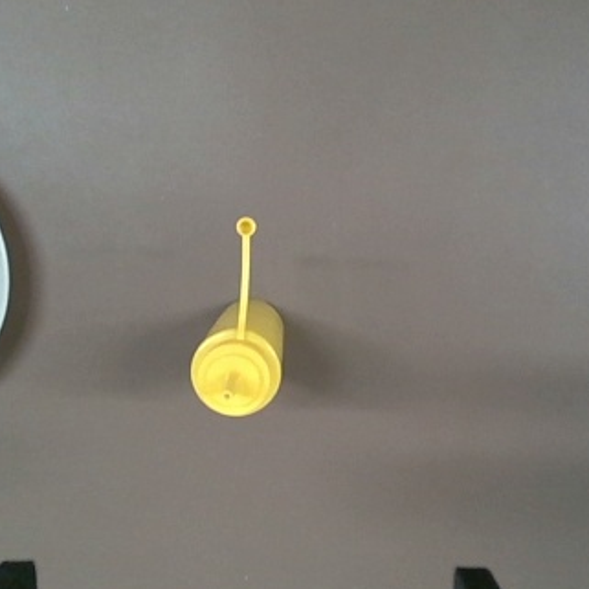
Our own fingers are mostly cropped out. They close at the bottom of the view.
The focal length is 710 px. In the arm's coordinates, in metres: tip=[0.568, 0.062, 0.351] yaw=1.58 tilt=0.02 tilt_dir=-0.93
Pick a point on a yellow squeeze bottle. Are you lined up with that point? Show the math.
Yellow squeeze bottle: at (239, 356)
Spot straight below the gripper: (281, 384)
Offset right in the picture ≈ -0.021 m
Offset up in the picture ≈ 0.017 m
Picture right, in the arm's axes = (cos(yaw), sin(yaw)) = (cos(1.58), sin(1.58)) = (-0.009, 1.000)
Picture up, in the arm's axes = (-sin(yaw), cos(yaw)) = (-1.000, -0.009)
Move = offset right × picture right + offset up × picture up = -0.021 × (-0.009, 1.000) + 0.017 × (-1.000, -0.009) = (-0.017, -0.021) m
Goal = tip + move = (0.568, 0.062) + (-0.017, -0.021) = (0.551, 0.041) m
Length of the move = √((-0.017)² + (-0.021)²) = 0.027 m
Lined up (within 0.02 m)? 0.027 ≥ 0.02, so no
